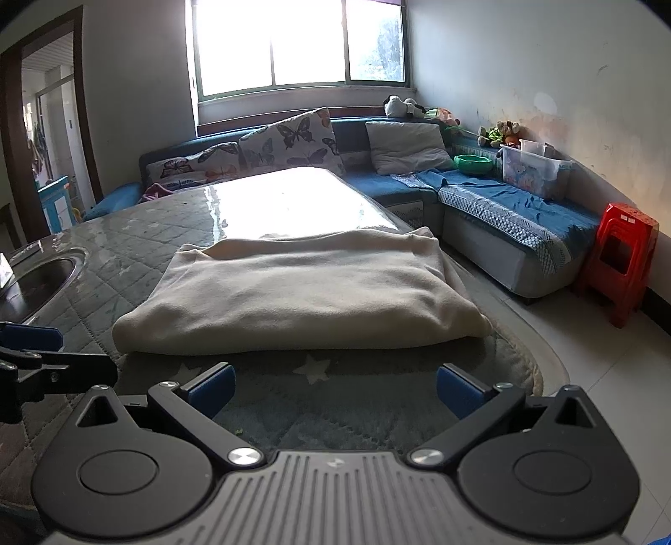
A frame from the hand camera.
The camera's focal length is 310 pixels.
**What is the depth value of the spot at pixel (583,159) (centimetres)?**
Approx. 129.9 centimetres.

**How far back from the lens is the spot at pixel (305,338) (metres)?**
Approx. 0.208 metres.

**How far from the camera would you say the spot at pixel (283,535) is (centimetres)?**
Approx. 3.6 centimetres.

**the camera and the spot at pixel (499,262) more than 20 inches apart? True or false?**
True.

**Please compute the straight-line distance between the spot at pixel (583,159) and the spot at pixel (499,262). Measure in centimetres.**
Approx. 96.5 centimetres.

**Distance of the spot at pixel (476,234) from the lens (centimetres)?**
Approx. 148.6 centimetres.

